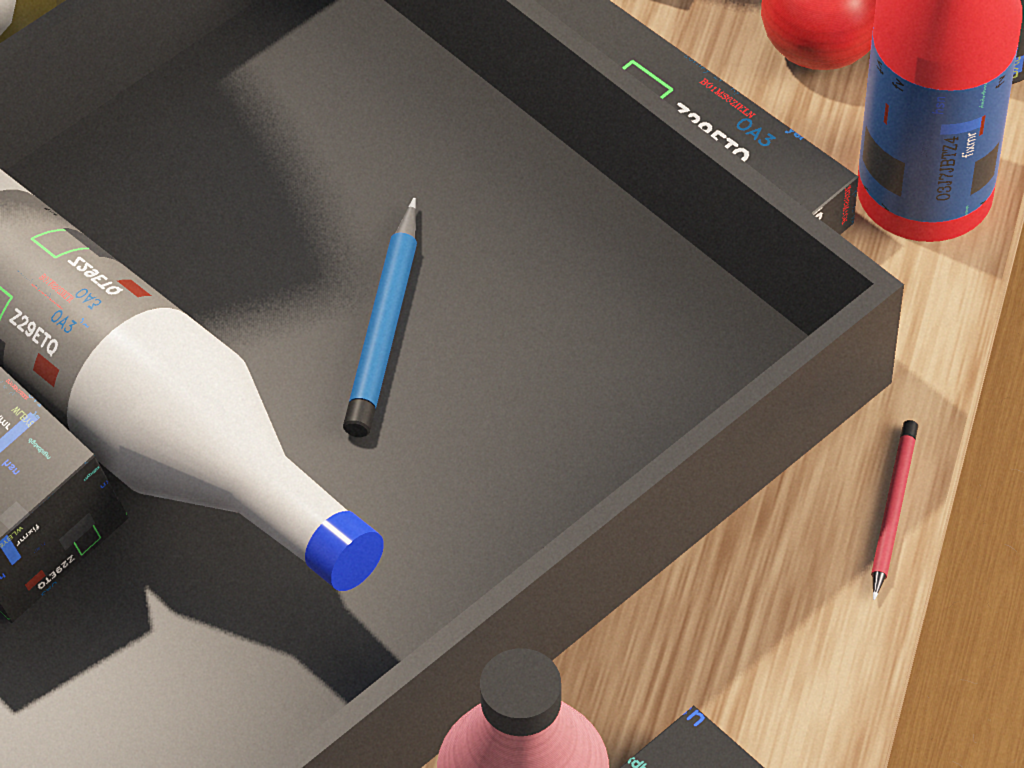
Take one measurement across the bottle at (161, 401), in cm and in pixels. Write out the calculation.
Actual span ≈ 7.4 cm
Opposite edges: (108, 469), (213, 336)
Span in pixels = √((213 - 108)² + (469 - 336)²) = 169 px
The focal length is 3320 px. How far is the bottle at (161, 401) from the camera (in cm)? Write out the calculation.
Depth = focal length × actual span / span in pixels = 3320 × 7.4 / 169 = 145.4 cm
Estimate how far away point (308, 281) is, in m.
1.592
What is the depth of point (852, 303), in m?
1.488
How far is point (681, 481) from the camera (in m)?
1.450
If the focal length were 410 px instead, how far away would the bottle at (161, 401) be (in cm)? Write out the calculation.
Depth = focal length × actual span / span in pixels = 410 × 7.4 / 169 = 18.0 cm
